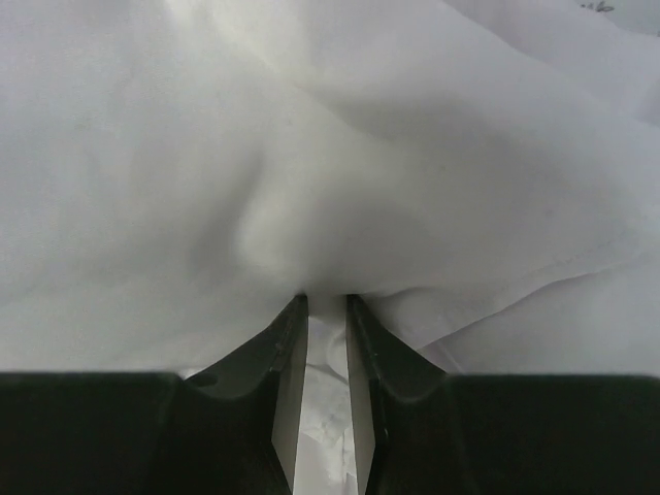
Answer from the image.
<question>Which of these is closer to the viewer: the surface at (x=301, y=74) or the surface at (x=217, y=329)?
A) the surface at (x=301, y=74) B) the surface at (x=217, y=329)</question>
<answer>A</answer>
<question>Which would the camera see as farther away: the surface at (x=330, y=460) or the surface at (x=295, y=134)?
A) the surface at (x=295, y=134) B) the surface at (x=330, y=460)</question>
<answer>B</answer>
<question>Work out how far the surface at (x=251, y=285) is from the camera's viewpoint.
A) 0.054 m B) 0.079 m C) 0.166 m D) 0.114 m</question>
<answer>C</answer>
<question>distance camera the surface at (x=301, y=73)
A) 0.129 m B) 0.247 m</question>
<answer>A</answer>
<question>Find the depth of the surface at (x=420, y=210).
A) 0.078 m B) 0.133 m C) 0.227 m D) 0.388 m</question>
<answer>B</answer>
